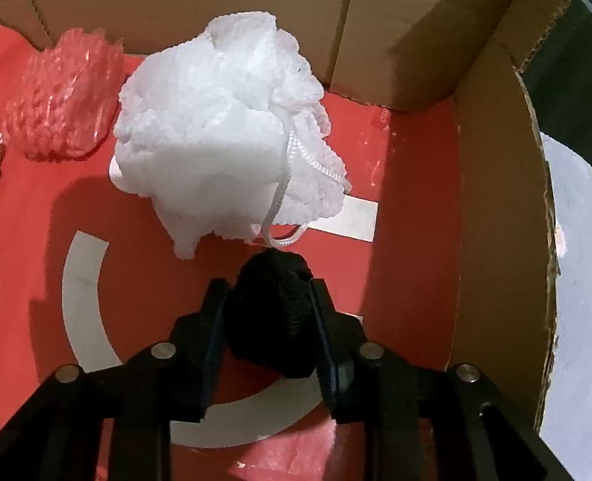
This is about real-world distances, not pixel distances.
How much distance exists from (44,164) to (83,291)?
8.0 centimetres

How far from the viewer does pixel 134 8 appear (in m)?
0.129

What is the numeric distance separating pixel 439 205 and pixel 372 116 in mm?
66

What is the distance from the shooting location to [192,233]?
106mm

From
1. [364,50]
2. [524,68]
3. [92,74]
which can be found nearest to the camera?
[524,68]

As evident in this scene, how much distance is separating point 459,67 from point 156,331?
18.6 cm

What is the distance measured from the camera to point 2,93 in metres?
0.144

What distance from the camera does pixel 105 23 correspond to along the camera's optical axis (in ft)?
0.459

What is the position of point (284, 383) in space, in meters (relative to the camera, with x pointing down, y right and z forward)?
(0.059, -0.003, 0.123)

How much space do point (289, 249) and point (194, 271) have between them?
42 mm

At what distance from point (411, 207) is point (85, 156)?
169 mm

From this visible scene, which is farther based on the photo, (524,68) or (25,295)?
(25,295)

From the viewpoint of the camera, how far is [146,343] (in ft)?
0.395

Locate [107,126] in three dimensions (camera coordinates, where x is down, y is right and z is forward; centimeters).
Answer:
(-5.8, -9.8, 14.0)

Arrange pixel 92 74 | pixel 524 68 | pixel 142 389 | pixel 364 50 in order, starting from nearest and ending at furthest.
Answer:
pixel 142 389
pixel 524 68
pixel 92 74
pixel 364 50

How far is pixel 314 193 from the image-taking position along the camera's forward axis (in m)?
0.115

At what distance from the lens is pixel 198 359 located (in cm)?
7.4

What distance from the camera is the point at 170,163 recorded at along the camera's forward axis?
0.095 metres

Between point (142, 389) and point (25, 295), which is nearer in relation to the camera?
point (142, 389)

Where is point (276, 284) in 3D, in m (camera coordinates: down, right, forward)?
(0.014, -0.006, 0.104)

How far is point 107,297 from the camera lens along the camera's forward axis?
123 millimetres

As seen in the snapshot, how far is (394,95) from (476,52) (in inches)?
2.13

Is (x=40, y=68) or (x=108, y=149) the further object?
(x=108, y=149)
